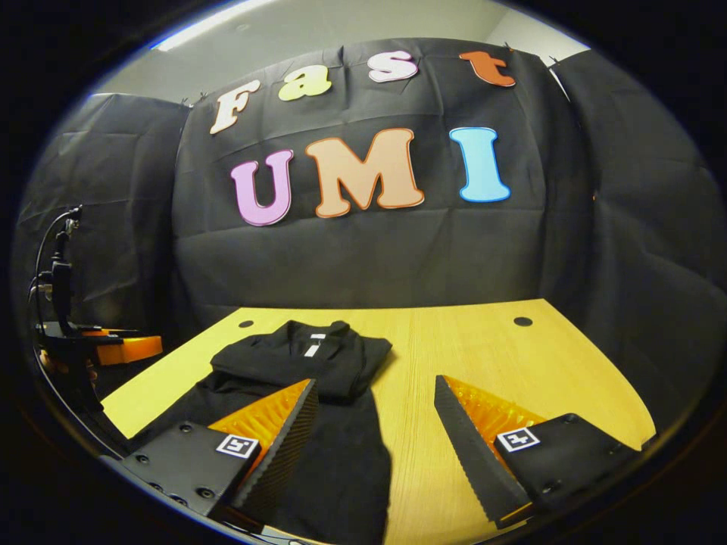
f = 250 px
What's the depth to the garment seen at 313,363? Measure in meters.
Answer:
Somewhere near 0.454 m.
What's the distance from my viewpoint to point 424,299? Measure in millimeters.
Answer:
Somewhere near 812 mm.
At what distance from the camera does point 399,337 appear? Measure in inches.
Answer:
Estimated at 22.6 in.
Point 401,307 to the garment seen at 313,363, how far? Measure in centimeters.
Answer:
Close to 45.2 cm.
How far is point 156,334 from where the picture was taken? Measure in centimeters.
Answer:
85.9 cm.
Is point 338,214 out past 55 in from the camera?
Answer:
No.
